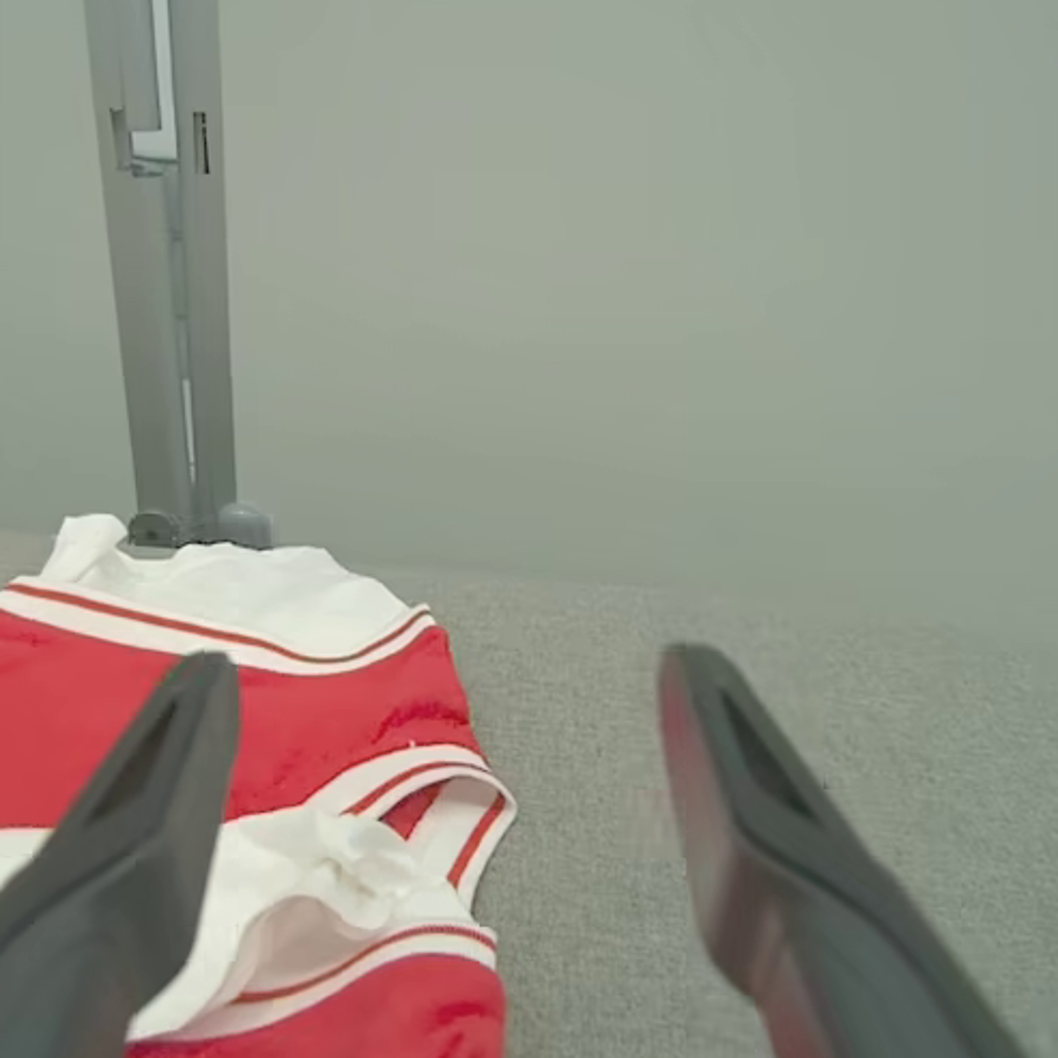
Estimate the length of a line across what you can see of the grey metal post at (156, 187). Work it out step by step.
True span ≈ 7.6 cm
Endpoints: (105, 192), (225, 182)
Span in the image = √((225 − 105)² + (192 − 182)²) = 120 px
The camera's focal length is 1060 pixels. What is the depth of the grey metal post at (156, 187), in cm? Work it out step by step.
Depth = focal length × true span ÷ span in the image = 1060 × 7.6 ÷ 120 = 67.1 cm
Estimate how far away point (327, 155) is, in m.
0.653
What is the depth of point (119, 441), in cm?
75.3
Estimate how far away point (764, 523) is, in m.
0.737
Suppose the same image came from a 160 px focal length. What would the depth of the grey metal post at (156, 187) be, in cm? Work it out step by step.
Depth = focal length × true span ÷ span in the image = 160 × 7.6 ÷ 120 = 10.1 cm
